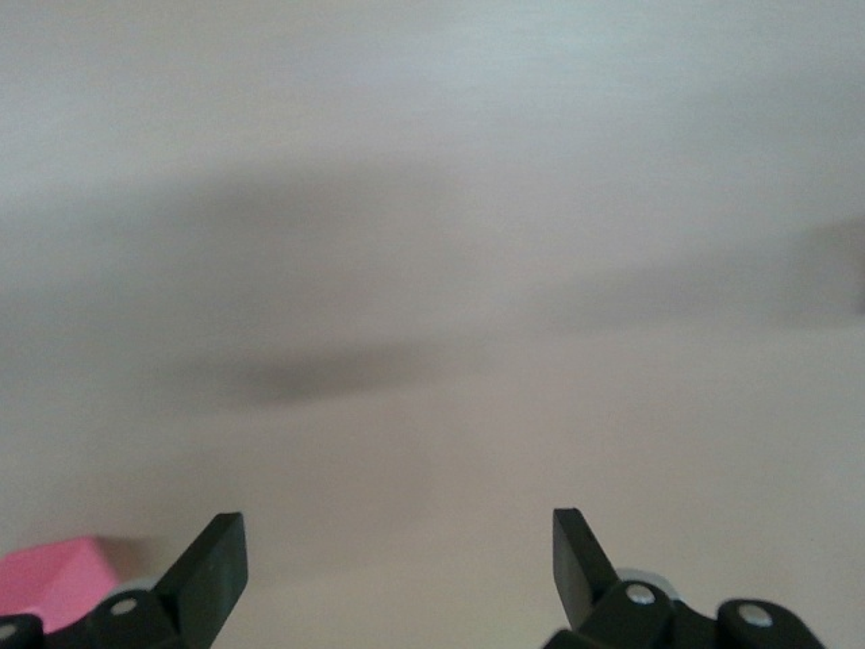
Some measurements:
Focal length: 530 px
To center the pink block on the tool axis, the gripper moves 0.230 metres left and 0.122 metres down.
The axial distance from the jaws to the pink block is 0.157 metres.
